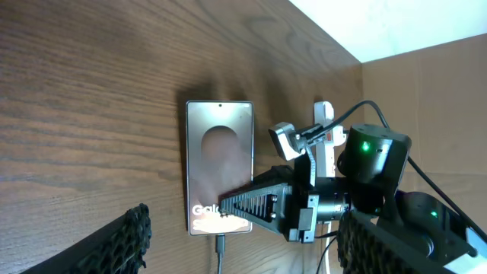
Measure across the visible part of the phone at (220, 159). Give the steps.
Real span ≈ 16.2 cm
Endpoints: (220, 101), (220, 233)
Span in the image = 233 − 101 = 132 px
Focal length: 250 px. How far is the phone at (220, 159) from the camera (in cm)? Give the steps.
Depth = focal length × real span / span in the image = 250 × 16.2 / 132 = 30.7 cm
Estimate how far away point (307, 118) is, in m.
0.56
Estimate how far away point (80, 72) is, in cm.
22.3
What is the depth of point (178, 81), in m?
0.30
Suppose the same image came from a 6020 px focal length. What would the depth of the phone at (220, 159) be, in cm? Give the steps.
Depth = focal length × real span / span in the image = 6020 × 16.2 / 132 = 738.8 cm
